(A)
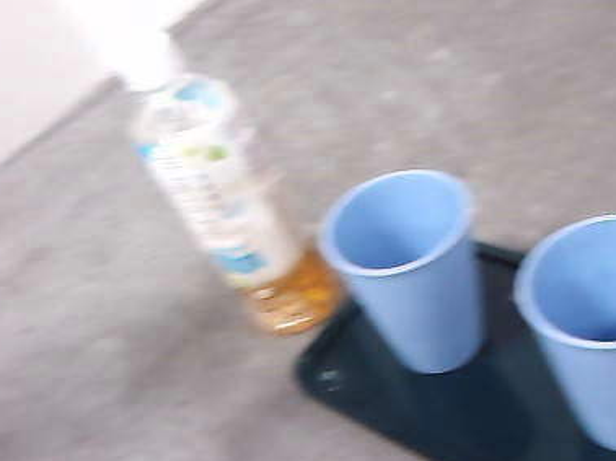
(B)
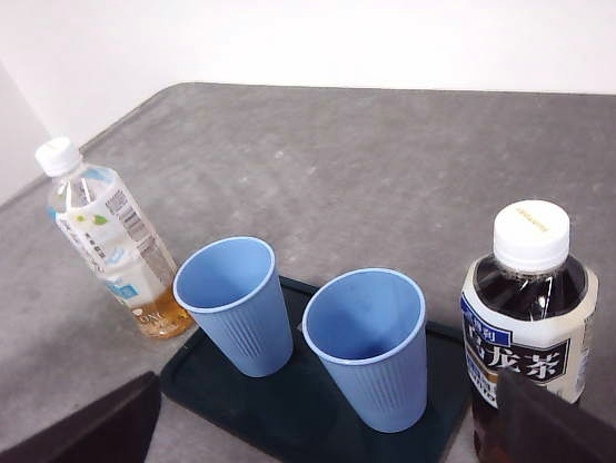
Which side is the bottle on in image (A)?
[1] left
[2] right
[1] left
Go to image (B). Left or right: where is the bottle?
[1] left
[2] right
[1] left
